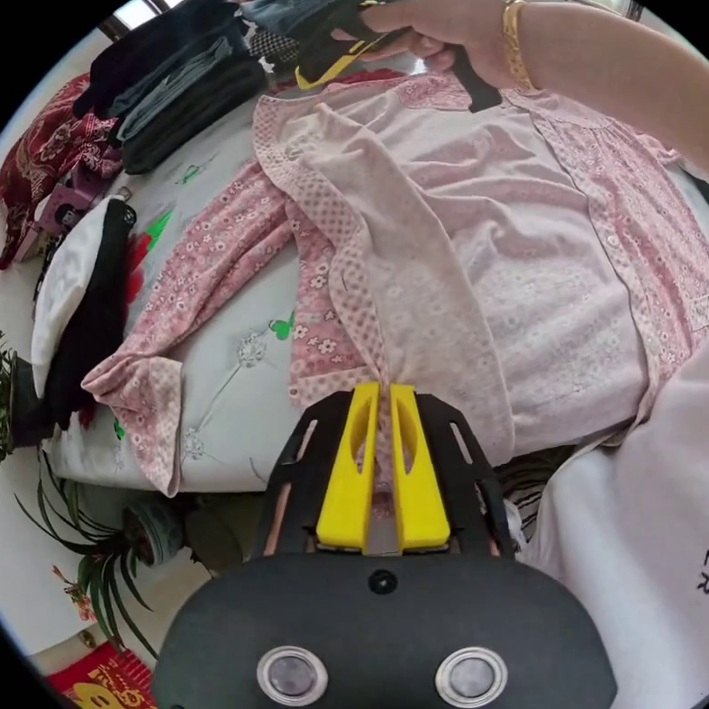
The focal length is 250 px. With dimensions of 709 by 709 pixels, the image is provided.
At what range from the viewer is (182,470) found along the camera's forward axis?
0.198m

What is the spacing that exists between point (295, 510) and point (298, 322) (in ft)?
0.434

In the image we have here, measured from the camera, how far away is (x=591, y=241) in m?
0.146

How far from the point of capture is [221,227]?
0.719 feet

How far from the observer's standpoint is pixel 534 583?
0.032 meters

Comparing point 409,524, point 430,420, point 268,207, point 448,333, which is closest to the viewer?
point 409,524

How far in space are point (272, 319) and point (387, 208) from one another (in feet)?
0.392

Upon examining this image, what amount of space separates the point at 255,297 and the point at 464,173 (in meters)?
0.207

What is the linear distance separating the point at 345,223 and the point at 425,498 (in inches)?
6.84

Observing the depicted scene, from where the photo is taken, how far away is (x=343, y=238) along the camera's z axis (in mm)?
171

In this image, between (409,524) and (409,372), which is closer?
(409,524)

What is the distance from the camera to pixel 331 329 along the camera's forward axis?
6.61 inches

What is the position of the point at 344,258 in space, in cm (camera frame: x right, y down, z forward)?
(-0.8, -6.4, 16.5)

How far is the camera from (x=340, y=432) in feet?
0.293

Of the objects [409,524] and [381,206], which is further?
[381,206]

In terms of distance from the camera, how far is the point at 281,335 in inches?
7.57

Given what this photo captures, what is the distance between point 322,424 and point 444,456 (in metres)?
0.046

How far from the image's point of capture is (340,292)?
0.536 ft

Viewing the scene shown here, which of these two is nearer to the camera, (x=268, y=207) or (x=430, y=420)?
(x=430, y=420)

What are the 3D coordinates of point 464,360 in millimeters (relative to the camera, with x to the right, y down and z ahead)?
(65, 3, 142)

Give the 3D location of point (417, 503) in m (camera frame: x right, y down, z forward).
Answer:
(0.017, 0.042, 0.063)

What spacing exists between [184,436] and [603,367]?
351 millimetres

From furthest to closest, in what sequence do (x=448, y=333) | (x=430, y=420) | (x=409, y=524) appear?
(x=448, y=333) → (x=430, y=420) → (x=409, y=524)
